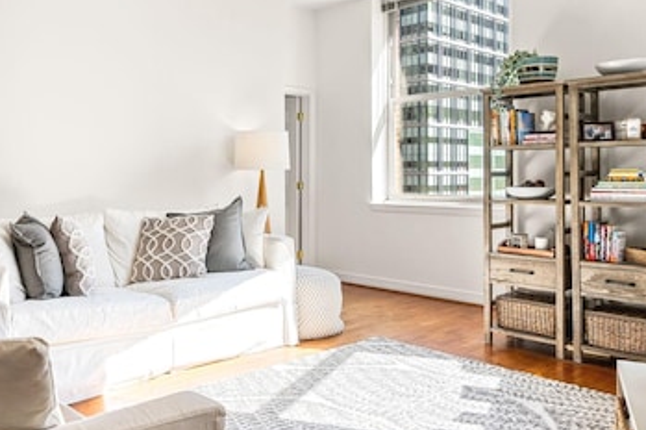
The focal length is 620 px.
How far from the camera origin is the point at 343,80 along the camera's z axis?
620 cm

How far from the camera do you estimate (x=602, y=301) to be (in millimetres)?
4157

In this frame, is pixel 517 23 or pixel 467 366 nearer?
pixel 467 366

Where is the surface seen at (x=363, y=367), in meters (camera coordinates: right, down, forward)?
(0.21, 0.85, 3.65)

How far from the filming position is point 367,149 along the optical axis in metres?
6.12

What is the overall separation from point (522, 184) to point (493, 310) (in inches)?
34.8

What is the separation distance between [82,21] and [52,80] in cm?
49

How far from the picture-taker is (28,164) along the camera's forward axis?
3.82m

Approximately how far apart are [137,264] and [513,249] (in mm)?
2414

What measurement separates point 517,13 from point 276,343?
2846mm

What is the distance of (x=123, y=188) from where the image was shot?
14.4ft

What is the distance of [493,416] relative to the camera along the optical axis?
3.03 meters

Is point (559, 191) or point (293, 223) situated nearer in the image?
point (559, 191)

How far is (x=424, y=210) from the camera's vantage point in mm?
5692

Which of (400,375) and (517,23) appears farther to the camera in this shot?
(517,23)

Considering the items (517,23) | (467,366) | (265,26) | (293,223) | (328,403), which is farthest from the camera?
(293,223)

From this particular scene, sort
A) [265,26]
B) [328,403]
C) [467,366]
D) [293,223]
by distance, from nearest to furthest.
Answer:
[328,403], [467,366], [265,26], [293,223]

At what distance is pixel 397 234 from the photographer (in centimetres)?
593

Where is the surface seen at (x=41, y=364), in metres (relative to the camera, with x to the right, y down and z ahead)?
(-0.50, 0.27, 1.07)

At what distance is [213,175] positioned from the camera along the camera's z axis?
5014mm

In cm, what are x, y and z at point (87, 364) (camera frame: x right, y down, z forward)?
(-120, 76, 309)

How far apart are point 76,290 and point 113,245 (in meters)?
0.61

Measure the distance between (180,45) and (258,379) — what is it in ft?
8.77
